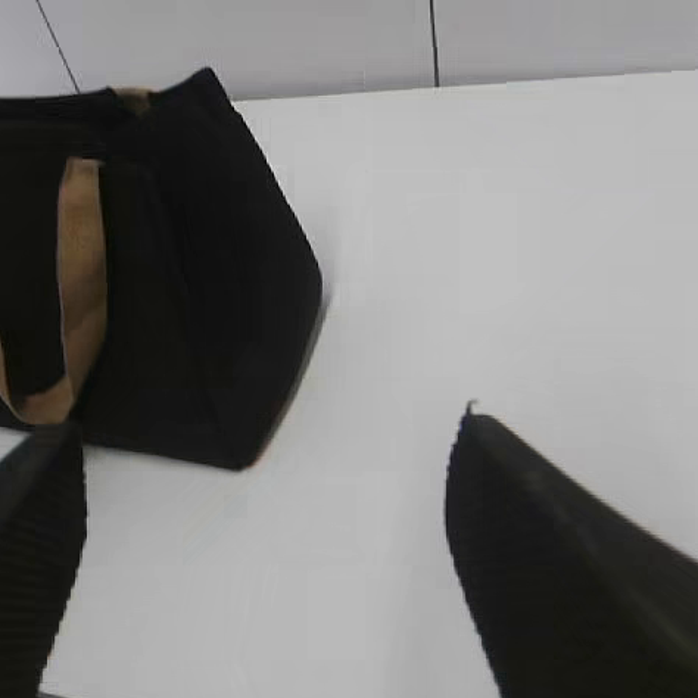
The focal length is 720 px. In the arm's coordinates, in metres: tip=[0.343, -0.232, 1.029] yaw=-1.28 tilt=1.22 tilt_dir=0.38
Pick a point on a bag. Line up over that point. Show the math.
Bag: pixel (96, 251)
Spot straight below the gripper: below the image
Gap right in the image ≈ -0.107 m
Gap up in the image ≈ 0.212 m
Image right, in the arm's axes = (cos(yaw), sin(yaw)) = (cos(-1.28), sin(-1.28)) = (0.287, -0.958)
Image up, in the arm's axes = (-sin(yaw), cos(yaw)) = (0.958, 0.287)
Move = gap right × image right + gap up × image up = -0.107 × (0.287, -0.958) + 0.212 × (0.958, 0.287) = (0.172, 0.163) m
New position = tip + move = (0.343, -0.232) + (0.172, 0.163) = (0.515, -0.069) m
Distance to move = √(0.172² + 0.163²) = 0.237 m
Lined up already (within 0.02 m)? 0.237 ≥ 0.02, so no
